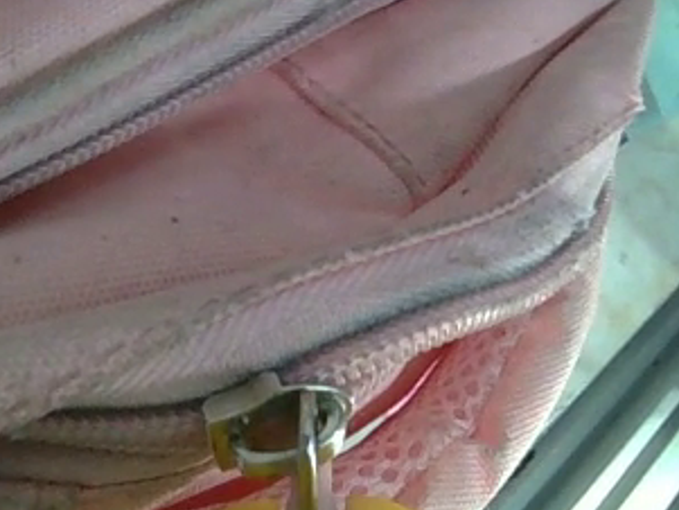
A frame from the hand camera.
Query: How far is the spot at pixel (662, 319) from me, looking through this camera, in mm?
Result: 437
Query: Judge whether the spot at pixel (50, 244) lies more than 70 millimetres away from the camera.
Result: Yes.
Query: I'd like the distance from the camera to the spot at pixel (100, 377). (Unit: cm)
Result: 8.7
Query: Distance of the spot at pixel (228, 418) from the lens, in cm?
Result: 9.0
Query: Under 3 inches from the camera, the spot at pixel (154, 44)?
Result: No.
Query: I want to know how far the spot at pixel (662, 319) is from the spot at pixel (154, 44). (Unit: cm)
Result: 37.9
